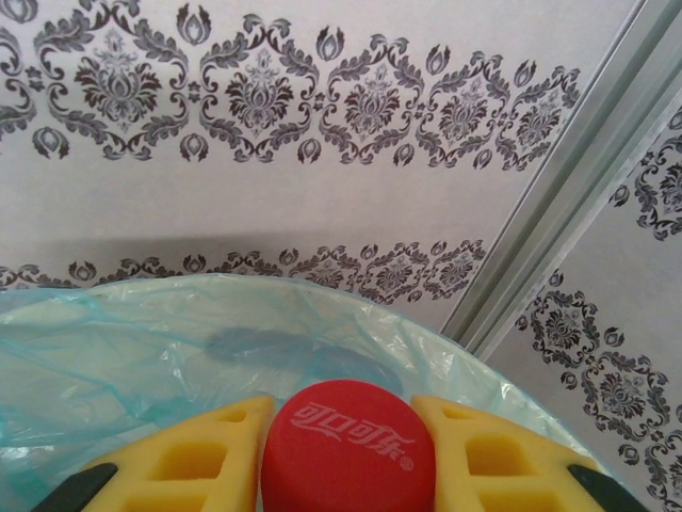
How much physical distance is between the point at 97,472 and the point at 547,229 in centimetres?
31.1

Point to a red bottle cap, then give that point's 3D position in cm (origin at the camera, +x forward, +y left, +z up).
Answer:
(346, 432), at (7.4, -0.1, -3.0)

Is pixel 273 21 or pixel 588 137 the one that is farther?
pixel 588 137

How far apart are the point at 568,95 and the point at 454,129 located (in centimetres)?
7.8

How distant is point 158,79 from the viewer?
17.8cm

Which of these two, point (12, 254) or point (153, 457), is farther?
point (12, 254)

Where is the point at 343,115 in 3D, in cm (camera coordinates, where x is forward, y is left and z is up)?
(22.0, -0.1, 7.6)

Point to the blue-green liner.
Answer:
(139, 352)

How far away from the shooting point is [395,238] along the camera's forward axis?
0.300 m

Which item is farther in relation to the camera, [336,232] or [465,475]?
[336,232]

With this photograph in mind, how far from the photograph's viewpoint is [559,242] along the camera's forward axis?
1.021 feet

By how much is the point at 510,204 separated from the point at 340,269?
0.453 ft

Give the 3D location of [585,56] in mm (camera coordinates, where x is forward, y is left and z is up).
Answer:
(242, -143, 119)

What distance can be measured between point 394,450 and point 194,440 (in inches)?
1.35

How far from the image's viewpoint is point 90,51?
163 millimetres

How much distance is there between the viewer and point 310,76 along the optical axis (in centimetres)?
19.9

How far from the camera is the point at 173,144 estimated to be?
0.200 m

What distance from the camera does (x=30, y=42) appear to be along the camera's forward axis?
0.509ft

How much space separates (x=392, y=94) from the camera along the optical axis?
0.722 ft
